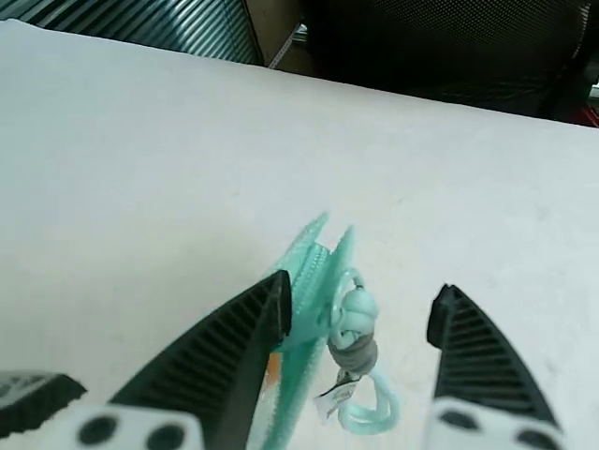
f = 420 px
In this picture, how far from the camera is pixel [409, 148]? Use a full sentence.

The depth of pixel [409, 148] is 35.8 cm.

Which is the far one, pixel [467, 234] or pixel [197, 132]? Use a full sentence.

In terms of distance to the camera, between pixel [467, 234] and pixel [197, 132] the larger belongs to pixel [197, 132].

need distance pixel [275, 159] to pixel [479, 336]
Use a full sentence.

A straight line from pixel [275, 159] to pixel [479, 336] would be 28.2 cm long.

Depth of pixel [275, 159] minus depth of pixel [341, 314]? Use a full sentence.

Relative to the camera, pixel [275, 159] is deeper than pixel [341, 314] by 22.7 cm.

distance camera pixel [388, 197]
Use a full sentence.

The estimated depth of pixel [388, 197] from the camera is 33.9 cm.

